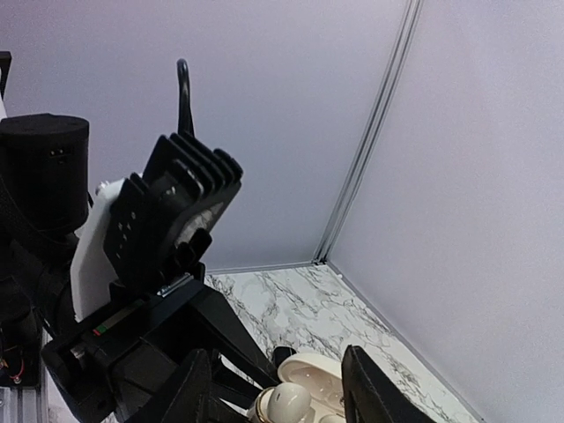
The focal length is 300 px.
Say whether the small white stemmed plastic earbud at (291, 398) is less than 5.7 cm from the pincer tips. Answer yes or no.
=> yes
